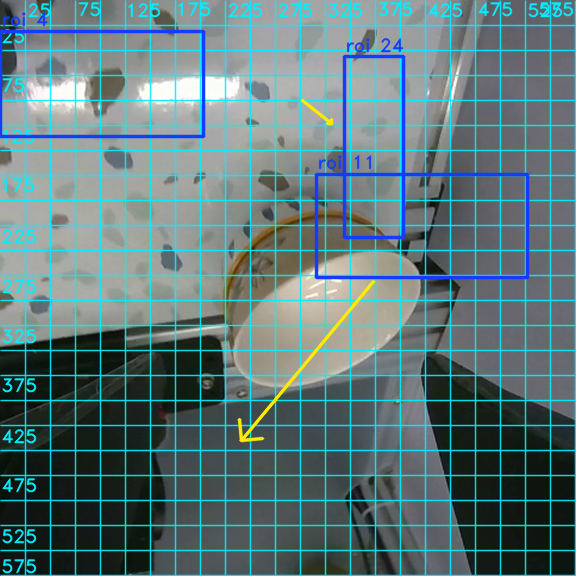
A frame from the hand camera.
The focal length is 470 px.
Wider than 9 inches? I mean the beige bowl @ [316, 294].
no
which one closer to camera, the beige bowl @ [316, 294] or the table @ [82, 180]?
the table
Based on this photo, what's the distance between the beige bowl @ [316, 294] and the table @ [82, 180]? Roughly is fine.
6 inches
